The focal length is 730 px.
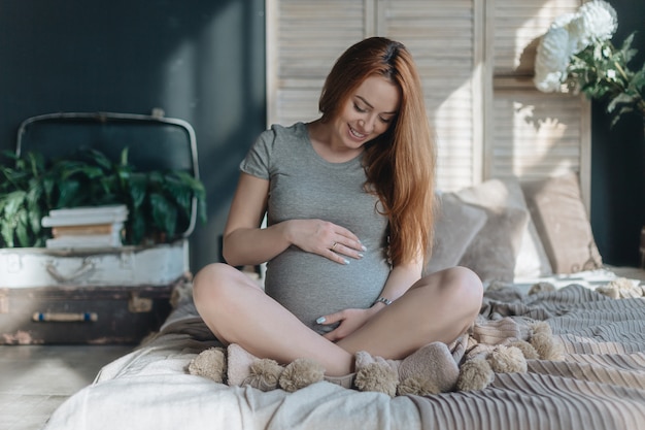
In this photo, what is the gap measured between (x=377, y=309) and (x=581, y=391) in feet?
1.74

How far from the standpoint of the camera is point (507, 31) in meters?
3.72

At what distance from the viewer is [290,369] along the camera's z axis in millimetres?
1593

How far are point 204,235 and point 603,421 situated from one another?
272 cm

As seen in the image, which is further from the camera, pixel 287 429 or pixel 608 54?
pixel 608 54

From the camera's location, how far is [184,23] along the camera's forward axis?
376cm

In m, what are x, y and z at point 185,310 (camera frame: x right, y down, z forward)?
(-0.47, 0.33, 2.51)

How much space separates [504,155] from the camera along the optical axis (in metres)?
3.75

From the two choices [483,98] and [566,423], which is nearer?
[566,423]

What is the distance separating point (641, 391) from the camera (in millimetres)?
1532

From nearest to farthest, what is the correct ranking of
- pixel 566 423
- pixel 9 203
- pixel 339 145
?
pixel 566 423, pixel 339 145, pixel 9 203

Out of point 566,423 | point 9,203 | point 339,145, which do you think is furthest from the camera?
point 9,203

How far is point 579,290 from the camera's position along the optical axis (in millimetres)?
2557

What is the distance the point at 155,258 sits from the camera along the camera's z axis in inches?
130

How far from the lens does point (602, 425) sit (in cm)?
142

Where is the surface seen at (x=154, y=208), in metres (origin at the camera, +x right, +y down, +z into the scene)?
(-0.77, -0.03, 3.33)

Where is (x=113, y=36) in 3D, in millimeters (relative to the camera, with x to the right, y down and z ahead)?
(-1071, -915, 3750)

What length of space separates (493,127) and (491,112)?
0.07 m

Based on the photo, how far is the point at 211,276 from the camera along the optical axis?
5.47 ft

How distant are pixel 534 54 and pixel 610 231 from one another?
39.3 inches

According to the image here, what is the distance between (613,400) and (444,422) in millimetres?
354

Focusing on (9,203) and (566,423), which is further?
(9,203)

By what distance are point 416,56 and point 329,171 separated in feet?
6.35
